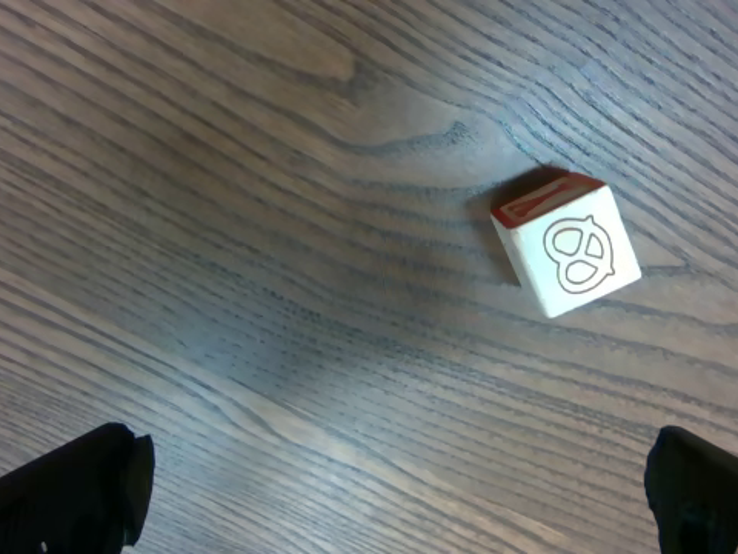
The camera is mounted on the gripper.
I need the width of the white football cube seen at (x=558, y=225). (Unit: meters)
0.031 m.
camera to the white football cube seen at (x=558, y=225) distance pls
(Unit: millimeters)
138 mm.
